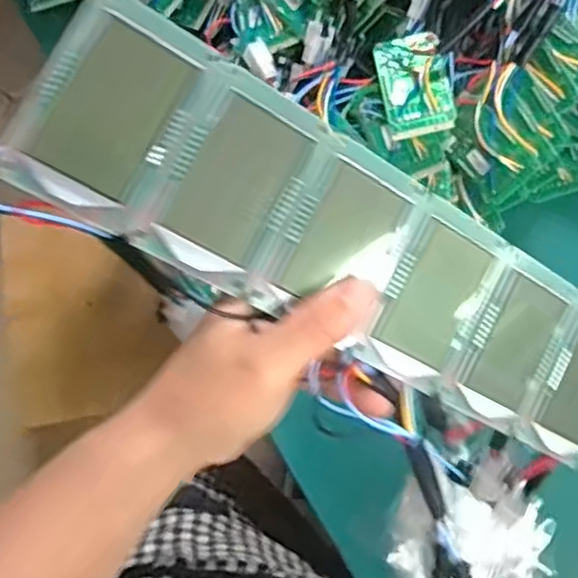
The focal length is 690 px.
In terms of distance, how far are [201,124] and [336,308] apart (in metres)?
0.084

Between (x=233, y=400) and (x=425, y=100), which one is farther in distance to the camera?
(x=425, y=100)

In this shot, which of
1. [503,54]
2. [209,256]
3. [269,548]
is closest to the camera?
[209,256]

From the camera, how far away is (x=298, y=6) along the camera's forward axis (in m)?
0.523

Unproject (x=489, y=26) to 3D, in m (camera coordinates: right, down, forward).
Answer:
(0.153, -0.202, 0.503)

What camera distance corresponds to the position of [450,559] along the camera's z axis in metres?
0.330

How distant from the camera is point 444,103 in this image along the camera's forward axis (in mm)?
487

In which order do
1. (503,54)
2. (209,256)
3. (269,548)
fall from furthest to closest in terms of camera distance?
(269,548)
(503,54)
(209,256)

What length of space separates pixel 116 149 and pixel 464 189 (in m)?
0.355

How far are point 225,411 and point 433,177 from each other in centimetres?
32.3

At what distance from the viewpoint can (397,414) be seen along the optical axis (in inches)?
12.03

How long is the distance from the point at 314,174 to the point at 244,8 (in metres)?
0.357

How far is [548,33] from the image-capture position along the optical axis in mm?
473

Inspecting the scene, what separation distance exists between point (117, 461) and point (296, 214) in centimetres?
11.5

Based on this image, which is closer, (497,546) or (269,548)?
(497,546)

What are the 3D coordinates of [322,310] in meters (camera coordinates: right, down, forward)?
(0.013, 0.007, 0.262)

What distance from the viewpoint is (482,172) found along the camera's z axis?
0.516 metres

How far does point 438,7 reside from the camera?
504 mm

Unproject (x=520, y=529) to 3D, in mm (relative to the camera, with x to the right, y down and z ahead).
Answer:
(168, 172, 500)

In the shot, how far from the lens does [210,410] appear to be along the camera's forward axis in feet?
0.865

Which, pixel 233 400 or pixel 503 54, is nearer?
pixel 233 400

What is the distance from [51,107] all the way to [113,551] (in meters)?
0.177

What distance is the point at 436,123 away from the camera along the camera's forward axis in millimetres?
487
